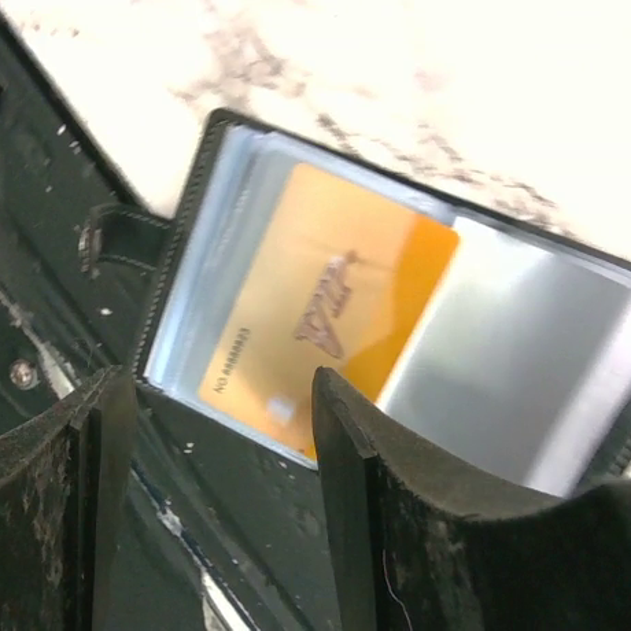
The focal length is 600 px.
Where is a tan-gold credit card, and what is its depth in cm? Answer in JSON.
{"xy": [353, 254], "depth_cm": 18.0}
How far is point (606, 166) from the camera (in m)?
0.168
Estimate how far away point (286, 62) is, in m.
0.188
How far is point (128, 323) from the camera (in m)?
0.222
